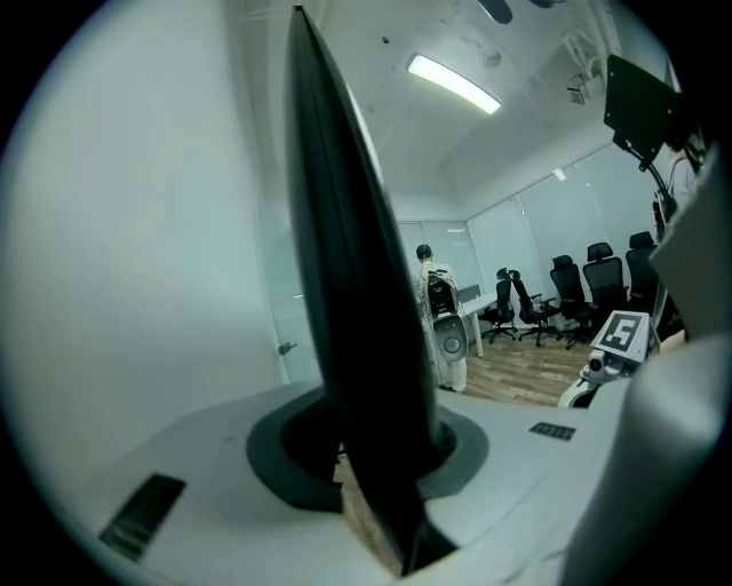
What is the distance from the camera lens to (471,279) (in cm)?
267.9

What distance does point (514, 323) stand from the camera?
87.70 inches

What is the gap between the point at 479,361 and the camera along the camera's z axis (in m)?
2.06

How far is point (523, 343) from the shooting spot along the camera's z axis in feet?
6.41

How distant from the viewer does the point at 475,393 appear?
157.4 centimetres

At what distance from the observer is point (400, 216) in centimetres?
236.1
